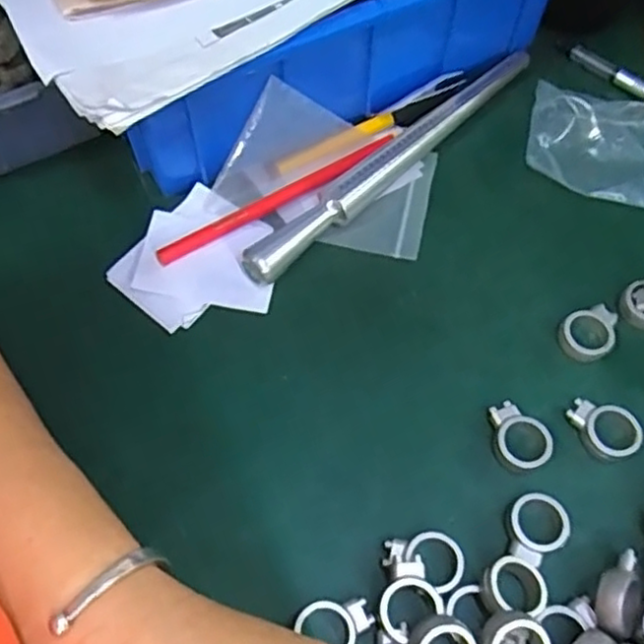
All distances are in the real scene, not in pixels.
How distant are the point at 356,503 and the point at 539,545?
81 millimetres

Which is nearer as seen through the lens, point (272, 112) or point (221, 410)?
point (221, 410)

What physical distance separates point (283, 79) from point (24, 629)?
0.924 ft

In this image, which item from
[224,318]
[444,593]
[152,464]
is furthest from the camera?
[224,318]

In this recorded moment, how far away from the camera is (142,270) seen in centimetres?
36.2

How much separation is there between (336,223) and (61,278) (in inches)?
6.12

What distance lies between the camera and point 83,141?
1.341 ft

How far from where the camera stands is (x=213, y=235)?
37.0 cm

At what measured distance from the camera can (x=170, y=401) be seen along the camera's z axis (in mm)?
335

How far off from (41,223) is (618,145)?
0.342 metres

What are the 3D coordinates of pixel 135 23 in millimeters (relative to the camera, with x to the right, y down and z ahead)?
(-93, -150, 334)

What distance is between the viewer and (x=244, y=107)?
0.362m

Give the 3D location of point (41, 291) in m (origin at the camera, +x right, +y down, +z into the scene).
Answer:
(-0.153, -0.016, 0.365)

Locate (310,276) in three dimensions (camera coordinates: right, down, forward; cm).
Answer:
(-0.6, -2.5, 36.5)

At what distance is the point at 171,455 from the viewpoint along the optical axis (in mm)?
321

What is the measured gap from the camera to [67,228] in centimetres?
38.5

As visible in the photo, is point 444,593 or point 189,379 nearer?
point 444,593

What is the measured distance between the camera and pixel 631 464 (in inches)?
12.48

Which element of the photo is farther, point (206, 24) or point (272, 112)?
point (272, 112)

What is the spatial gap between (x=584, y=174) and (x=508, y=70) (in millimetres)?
89

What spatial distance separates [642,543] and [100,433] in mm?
259

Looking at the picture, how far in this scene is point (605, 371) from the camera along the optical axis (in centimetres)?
33.9

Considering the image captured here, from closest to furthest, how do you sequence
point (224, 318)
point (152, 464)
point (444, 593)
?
point (444, 593)
point (152, 464)
point (224, 318)
